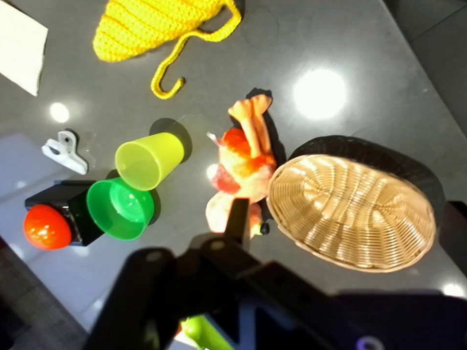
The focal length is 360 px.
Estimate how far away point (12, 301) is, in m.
2.708
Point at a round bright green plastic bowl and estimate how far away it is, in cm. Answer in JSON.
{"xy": [116, 216], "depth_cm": 65.9}
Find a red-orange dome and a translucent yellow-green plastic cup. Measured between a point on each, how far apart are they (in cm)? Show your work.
Red-orange dome: pixel (53, 223), depth ≈ 60.3 cm
Translucent yellow-green plastic cup: pixel (148, 160), depth ≈ 54.7 cm
Difference in the image plane ≈ 20.8 cm
Depth difference = 60.3 - 54.7 = 5.6 cm
Straight-line distance = √(difference in the image plane² + depth difference²) = √(20.8² + 5.6²) = 21.5 cm
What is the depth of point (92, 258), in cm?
76.0
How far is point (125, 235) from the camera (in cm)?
63.6
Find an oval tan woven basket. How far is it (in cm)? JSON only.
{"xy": [349, 213], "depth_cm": 52.7}
